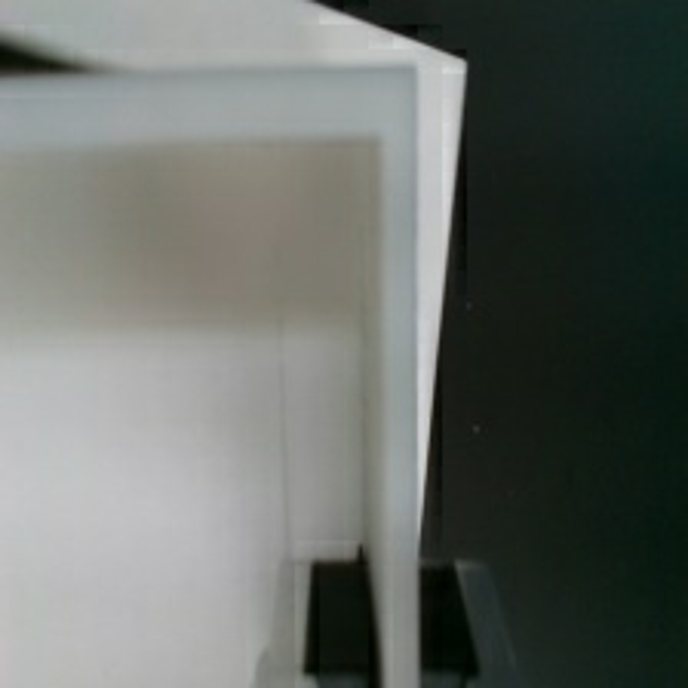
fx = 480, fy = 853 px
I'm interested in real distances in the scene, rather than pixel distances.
the spot at pixel (x=486, y=201) to the spot at pixel (x=560, y=637) straight line ... 12.0 cm
camera depth of the spot at pixel (x=23, y=29) ... 15.3 cm
the spot at pixel (x=652, y=600) z-depth ... 23.2 cm
